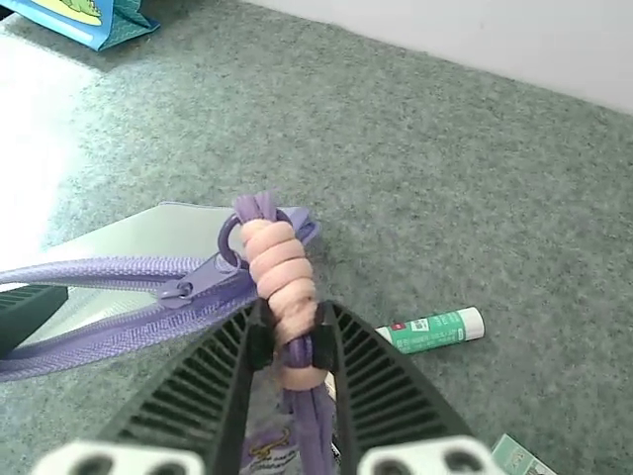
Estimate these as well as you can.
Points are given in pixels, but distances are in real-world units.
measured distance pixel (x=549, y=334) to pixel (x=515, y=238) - 8 centimetres
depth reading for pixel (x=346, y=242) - 34 centimetres
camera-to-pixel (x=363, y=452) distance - 8 centimetres
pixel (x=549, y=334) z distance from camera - 29 centimetres
